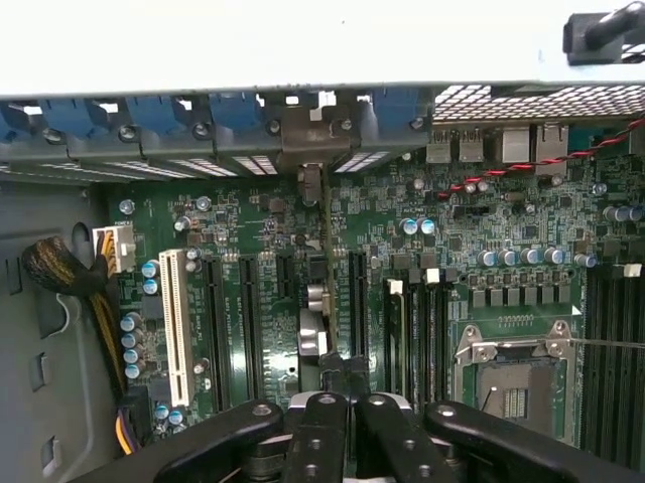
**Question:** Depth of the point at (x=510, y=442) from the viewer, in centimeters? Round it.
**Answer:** 9 centimeters.

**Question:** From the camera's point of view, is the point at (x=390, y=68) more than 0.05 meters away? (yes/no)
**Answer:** Yes.

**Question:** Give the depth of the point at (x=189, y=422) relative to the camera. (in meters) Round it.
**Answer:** 0.23 meters.

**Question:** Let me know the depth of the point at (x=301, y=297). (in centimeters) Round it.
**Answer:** 23 centimeters.

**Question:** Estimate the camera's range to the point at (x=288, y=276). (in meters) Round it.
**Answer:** 0.22 meters.

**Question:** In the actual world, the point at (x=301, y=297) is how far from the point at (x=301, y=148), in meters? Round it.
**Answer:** 0.13 meters.

